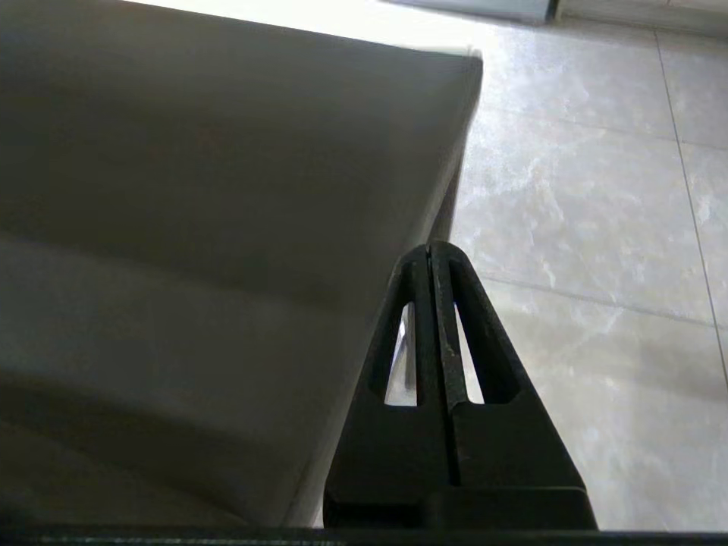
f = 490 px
Please report the distance between the lens and point column 507, row 259. A rough figure will do. Tell me briefly. Answer: 1009mm, roughly.
Is point column 472, row 24 more in the foreground than point column 671, row 259? Return a boolean. Answer: false
Range to point column 604, row 254? A rough figure will do. Tell me briefly. Answer: Close to 1016mm.
Next: point column 652, row 31 or point column 644, row 283, which is closer to the camera? Tell me briefly. Answer: Closer: point column 644, row 283
Where along the depth axis is point column 328, row 250, counting from the camera? A rough figure will do. Tell me briefly. Answer: 220mm from the camera.
Could you work out the distance between point column 472, row 24 and point column 604, row 254? A rough figure will do. Tell me briefly. Answer: Best guess: 1079mm.
